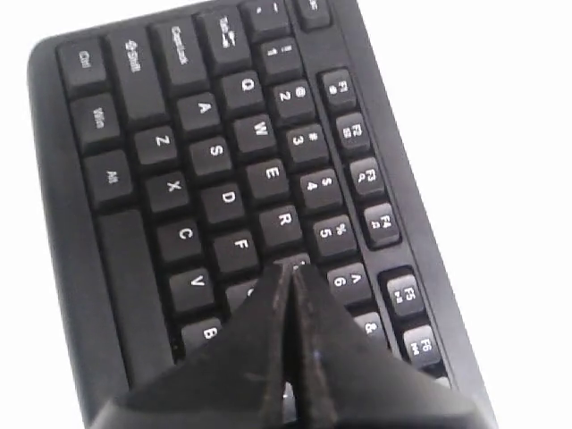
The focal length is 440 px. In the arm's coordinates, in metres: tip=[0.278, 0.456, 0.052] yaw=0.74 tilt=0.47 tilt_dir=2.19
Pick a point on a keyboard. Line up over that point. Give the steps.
Keyboard: pixel (219, 142)
Spot straight below the gripper: (279, 299)
Offset right in the picture ≈ -0.025 m
Offset up in the picture ≈ 0.060 m
Picture right, in the arm's axes = (cos(yaw), sin(yaw)) = (cos(0.74), sin(0.74)) = (0.738, 0.674)
Picture up, in the arm's axes = (-sin(yaw), cos(yaw)) = (-0.674, 0.738)
Move = offset right * picture right + offset up * picture up = -0.025 * (0.738, 0.674) + 0.060 * (-0.674, 0.738) = (-0.059, 0.027) m
New position = tip + move = (0.278, 0.456) + (-0.059, 0.027) = (0.219, 0.483) m
Distance to move = sqrt((-0.059)^2 + 0.027^2) = 0.065 m
Lined up before moving (within 0.02 m)? 0.065 >= 0.02, so no
